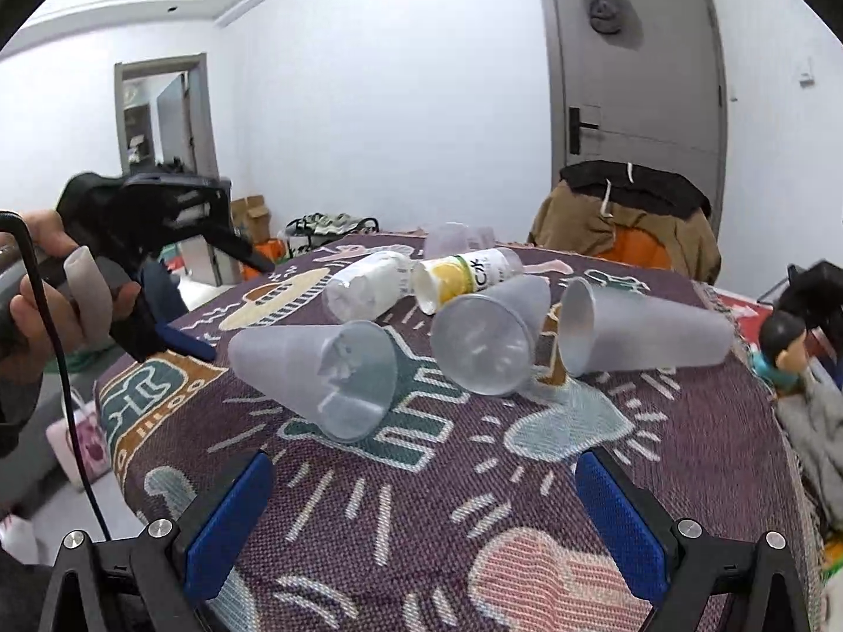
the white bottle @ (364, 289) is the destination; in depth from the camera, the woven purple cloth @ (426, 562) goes farther
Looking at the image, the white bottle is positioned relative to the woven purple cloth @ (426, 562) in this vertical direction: up.
